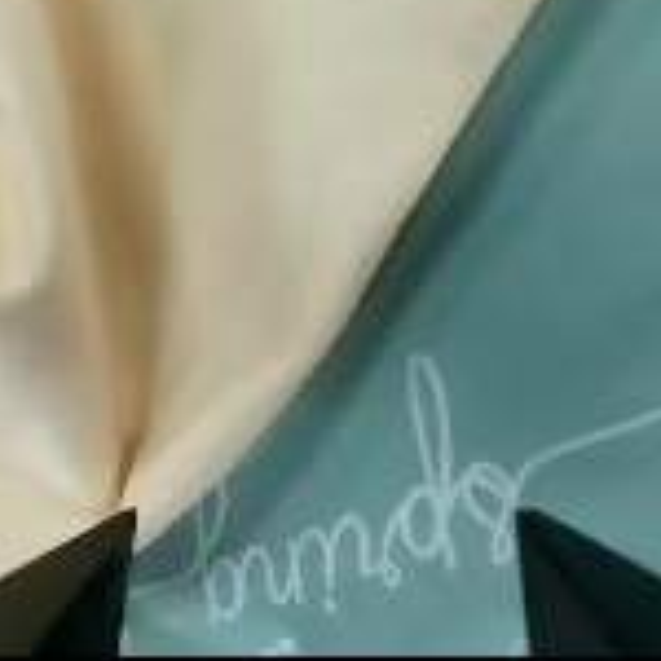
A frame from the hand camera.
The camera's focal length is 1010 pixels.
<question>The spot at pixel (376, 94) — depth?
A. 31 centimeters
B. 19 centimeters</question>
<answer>B</answer>
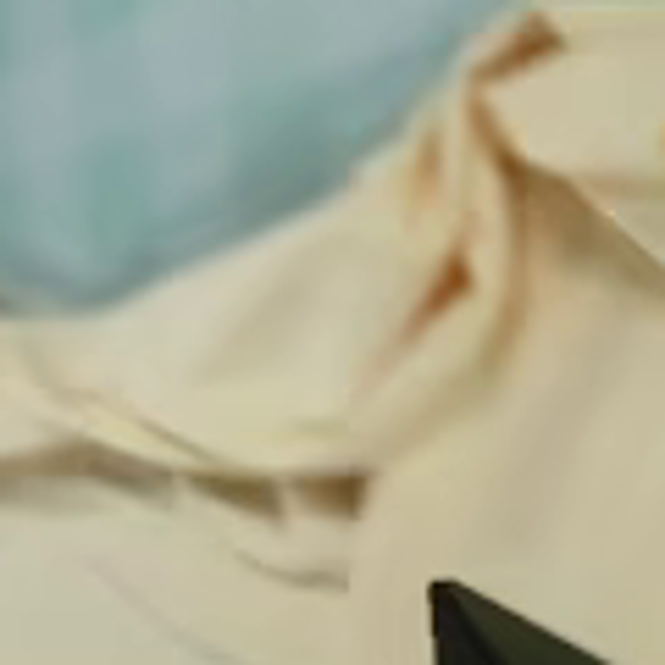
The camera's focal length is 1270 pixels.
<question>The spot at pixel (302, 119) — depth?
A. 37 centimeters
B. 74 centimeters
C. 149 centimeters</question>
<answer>A</answer>
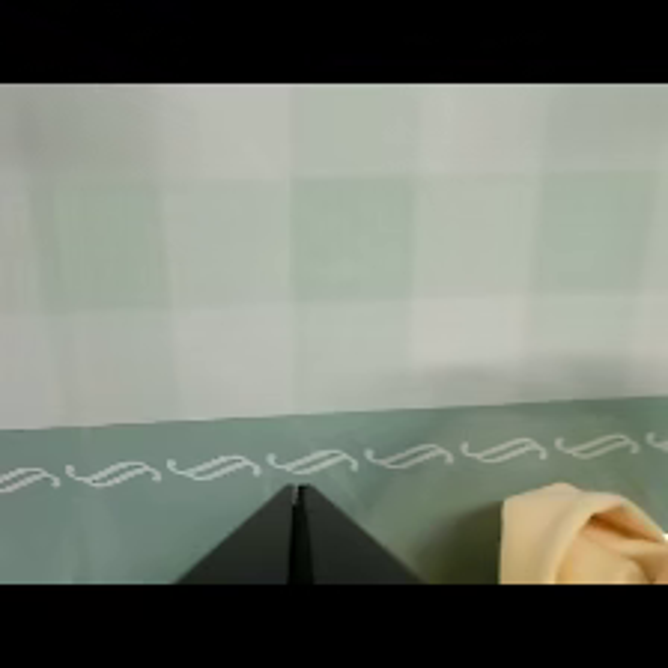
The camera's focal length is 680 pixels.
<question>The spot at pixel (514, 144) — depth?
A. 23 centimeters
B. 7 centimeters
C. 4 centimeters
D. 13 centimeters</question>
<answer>A</answer>
